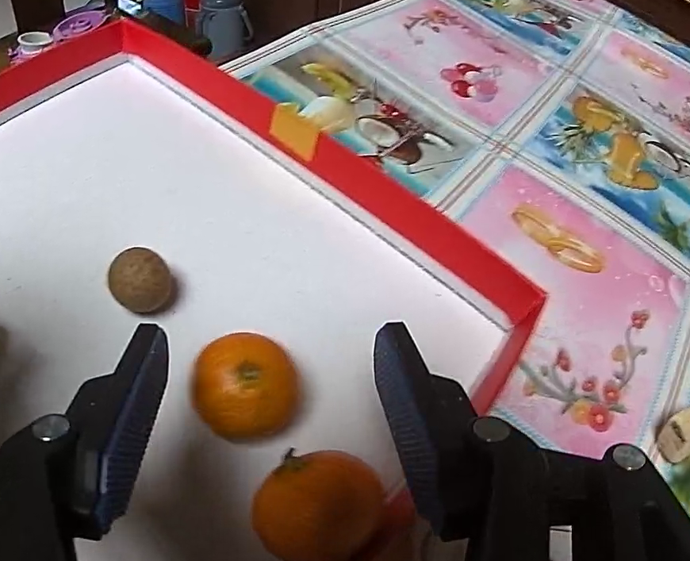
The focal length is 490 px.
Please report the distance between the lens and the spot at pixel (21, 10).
Roughly 73.3 centimeters.
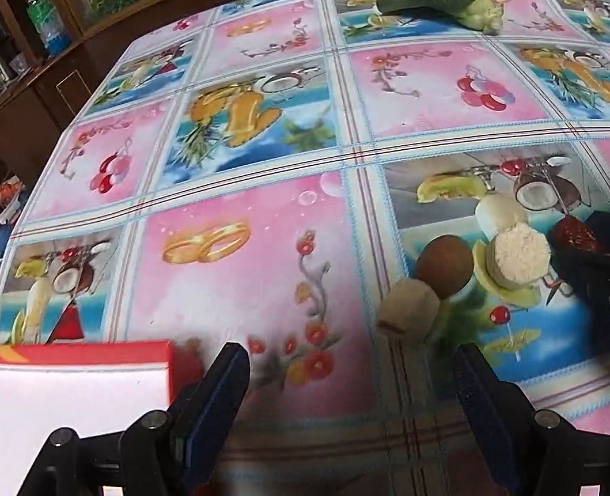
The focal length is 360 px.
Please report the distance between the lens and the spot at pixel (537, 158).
Roughly 16.7 centimeters.
